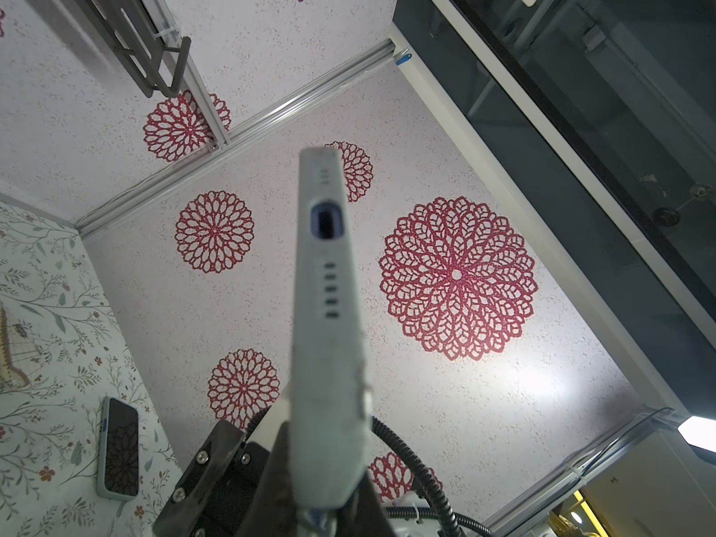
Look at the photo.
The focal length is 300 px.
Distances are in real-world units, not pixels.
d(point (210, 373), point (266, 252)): 30.0 cm
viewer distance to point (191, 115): 62.9 cm
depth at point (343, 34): 70.8 cm
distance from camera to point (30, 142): 46.0 cm
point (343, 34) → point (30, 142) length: 67.2 cm
